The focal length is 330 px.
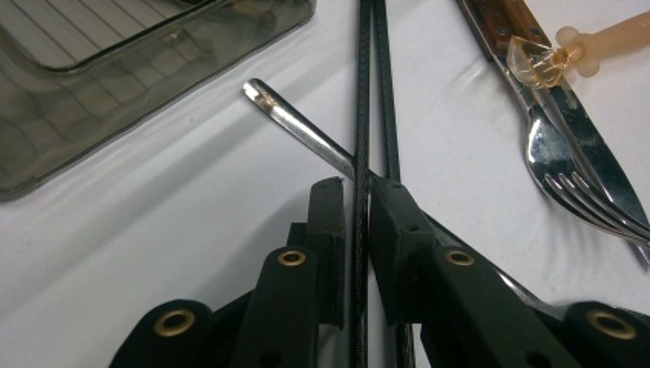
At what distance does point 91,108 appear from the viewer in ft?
0.335

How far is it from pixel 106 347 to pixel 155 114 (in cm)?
7.9

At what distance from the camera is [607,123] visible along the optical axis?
156mm

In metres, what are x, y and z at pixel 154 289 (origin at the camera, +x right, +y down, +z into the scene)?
(-0.051, 0.031, 0.098)

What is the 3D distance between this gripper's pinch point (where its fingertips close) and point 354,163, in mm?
21

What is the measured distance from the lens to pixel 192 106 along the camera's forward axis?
130 millimetres

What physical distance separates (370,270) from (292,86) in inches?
3.40

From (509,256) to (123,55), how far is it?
14.3 cm

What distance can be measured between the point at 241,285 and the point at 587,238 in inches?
5.01

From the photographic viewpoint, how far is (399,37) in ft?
0.543

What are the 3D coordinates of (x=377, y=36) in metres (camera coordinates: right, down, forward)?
(0.025, -0.071, 0.159)

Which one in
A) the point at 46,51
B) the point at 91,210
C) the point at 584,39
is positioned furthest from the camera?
the point at 584,39

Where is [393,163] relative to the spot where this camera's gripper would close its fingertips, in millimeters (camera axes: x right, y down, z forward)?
(17, -15, 14)

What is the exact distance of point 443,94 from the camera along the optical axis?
15.1cm

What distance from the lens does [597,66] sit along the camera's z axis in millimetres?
155

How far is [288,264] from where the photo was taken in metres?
0.068

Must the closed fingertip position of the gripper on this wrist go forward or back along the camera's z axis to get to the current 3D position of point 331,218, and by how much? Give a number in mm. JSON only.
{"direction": "back", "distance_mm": 34}

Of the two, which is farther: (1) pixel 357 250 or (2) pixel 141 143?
(2) pixel 141 143

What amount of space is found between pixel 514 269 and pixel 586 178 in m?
0.055

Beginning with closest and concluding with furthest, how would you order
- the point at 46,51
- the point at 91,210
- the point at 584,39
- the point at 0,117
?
the point at 0,117
the point at 91,210
the point at 46,51
the point at 584,39

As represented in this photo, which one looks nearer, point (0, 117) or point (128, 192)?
point (0, 117)

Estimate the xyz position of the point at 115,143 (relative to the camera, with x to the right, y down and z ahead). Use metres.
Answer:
(-0.075, -0.015, 0.118)

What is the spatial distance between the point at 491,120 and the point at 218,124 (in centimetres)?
11.6

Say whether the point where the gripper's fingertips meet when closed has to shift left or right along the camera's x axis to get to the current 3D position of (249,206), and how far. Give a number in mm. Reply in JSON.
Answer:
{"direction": "left", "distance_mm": 36}

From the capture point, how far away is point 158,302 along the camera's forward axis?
9.6 cm

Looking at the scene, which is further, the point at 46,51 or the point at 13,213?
the point at 46,51

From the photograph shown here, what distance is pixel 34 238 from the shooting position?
3.95 inches
